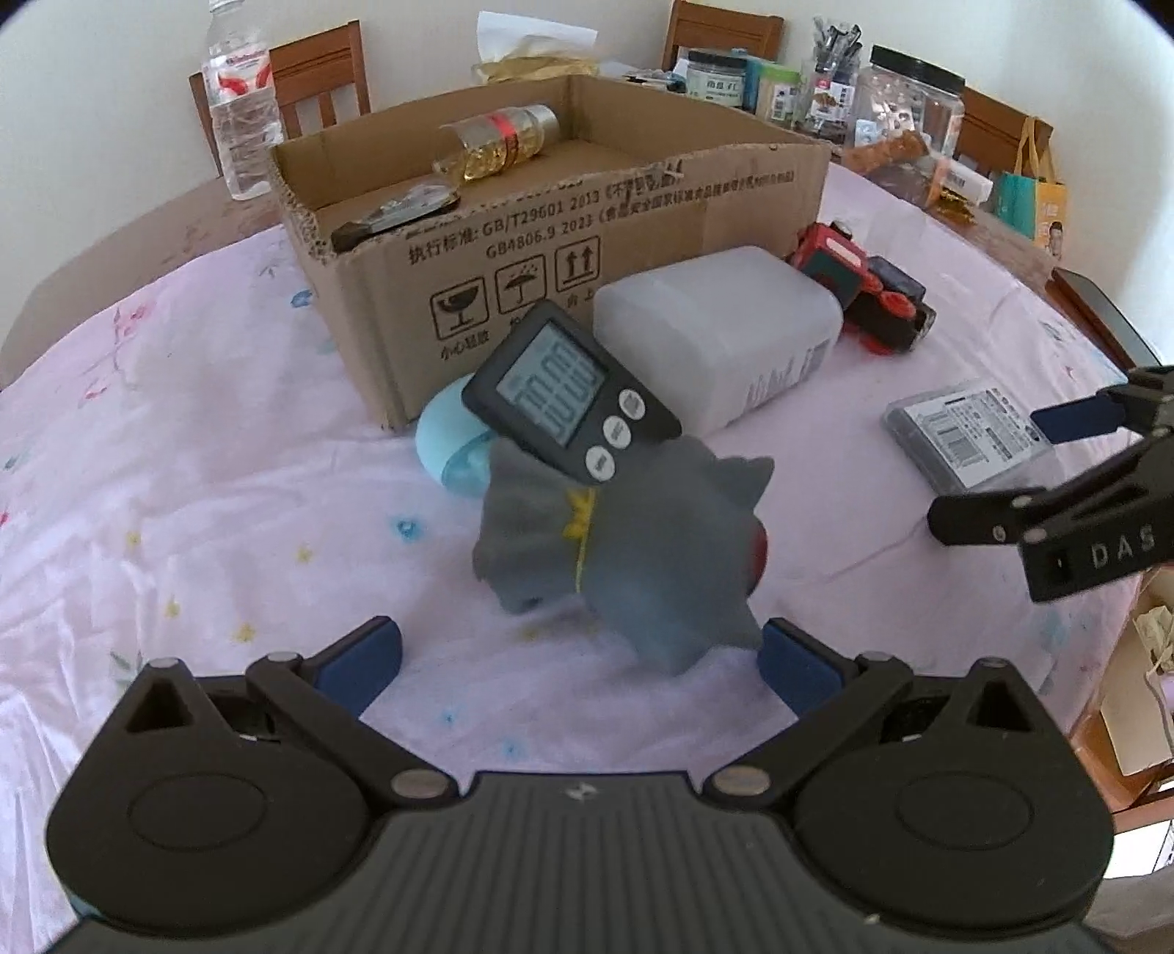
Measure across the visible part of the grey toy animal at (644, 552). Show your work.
Actual size ~ 7.1 cm
Endpoints: (478, 540), (765, 561)
Apparent size = sqrt((765 - 478)**2 + (561 - 540)**2) = 288 px
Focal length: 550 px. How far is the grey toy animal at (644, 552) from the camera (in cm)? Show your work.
Distance = focal length * actual size / apparent size = 550 * 7.1 / 288 = 13.6 cm
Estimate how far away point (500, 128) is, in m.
0.293
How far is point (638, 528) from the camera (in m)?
0.126
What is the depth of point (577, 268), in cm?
18.8
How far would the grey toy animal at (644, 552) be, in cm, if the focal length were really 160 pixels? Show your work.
Distance = focal length * actual size / apparent size = 160 * 7.1 / 288 = 3.9 cm
